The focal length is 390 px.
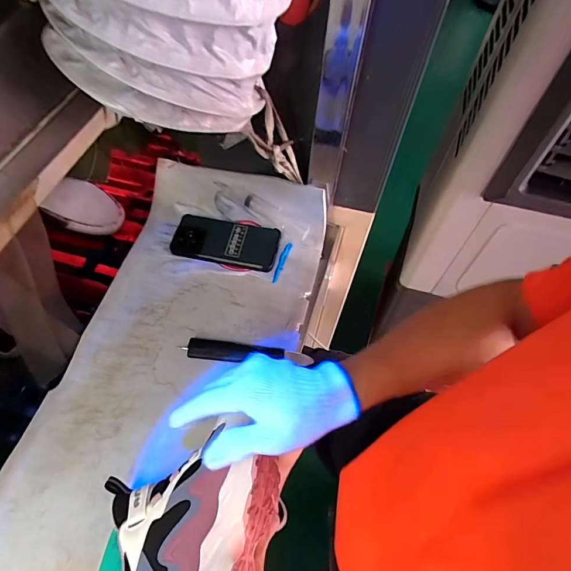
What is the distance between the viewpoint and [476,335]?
41.0 centimetres

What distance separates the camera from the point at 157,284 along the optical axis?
581 mm

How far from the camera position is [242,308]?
567mm

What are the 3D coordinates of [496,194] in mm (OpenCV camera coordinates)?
(328, -136, 677)

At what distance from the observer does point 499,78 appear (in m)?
0.62

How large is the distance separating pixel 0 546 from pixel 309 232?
22.35 inches

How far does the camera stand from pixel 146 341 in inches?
20.71

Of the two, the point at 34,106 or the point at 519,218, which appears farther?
the point at 519,218

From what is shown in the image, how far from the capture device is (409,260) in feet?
2.93

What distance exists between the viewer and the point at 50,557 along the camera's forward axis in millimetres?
367

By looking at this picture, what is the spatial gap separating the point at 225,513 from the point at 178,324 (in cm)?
28.3

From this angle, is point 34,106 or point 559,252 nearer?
point 34,106

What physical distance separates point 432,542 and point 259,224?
0.48m

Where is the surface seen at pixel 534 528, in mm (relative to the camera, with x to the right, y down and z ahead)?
(156, 156, 245)

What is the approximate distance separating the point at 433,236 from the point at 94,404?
665mm

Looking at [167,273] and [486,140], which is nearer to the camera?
[167,273]

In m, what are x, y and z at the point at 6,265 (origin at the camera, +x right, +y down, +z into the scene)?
(-0.287, -0.019, 0.375)

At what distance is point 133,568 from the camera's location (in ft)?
1.04

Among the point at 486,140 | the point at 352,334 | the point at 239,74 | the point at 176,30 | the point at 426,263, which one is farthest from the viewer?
the point at 352,334

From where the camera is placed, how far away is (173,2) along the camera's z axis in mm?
297

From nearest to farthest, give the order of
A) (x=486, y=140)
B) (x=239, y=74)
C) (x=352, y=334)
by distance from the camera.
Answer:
(x=239, y=74) < (x=486, y=140) < (x=352, y=334)

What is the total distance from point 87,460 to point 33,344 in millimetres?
159

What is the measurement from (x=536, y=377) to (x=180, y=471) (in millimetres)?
321
